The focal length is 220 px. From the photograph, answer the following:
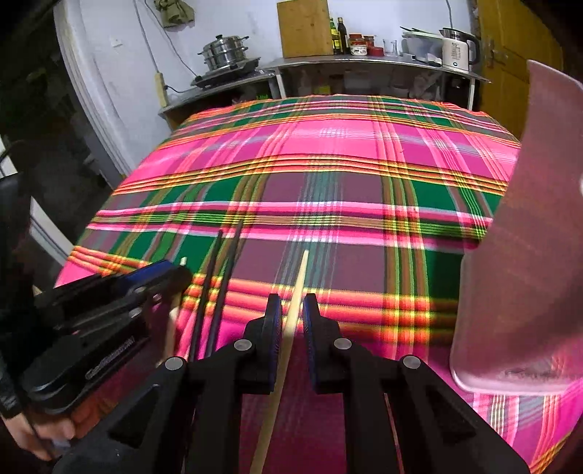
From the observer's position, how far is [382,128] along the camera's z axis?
0.246 meters

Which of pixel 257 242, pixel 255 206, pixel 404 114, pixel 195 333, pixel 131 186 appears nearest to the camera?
pixel 195 333

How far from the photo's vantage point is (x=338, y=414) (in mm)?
88

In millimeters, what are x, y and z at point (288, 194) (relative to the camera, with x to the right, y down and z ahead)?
(-1, -44, 192)

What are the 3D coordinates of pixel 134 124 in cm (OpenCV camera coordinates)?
(-84.0, -65.0, 87.2)

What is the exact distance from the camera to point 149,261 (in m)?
0.183

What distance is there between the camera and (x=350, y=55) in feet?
2.775

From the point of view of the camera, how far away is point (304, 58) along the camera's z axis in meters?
0.878

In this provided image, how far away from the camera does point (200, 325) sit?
13.5cm

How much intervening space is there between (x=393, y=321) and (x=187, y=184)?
0.257 metres

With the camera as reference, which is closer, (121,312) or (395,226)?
(121,312)

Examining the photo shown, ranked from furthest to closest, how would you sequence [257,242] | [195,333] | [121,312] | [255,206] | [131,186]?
[131,186] > [255,206] > [257,242] > [195,333] > [121,312]

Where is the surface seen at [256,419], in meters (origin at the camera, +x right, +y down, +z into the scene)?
(-0.018, 0.094, 0.092)

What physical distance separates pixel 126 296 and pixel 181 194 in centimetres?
16.3

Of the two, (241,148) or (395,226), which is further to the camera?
(241,148)

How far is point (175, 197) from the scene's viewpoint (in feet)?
0.778

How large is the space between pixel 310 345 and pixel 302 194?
0.135m

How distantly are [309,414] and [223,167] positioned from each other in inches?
9.97

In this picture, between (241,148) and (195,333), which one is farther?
(241,148)

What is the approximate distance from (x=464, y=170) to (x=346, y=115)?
0.619 ft

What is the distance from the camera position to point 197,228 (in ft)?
0.639

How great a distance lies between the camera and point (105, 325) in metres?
0.075

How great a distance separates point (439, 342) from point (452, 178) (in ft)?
0.522
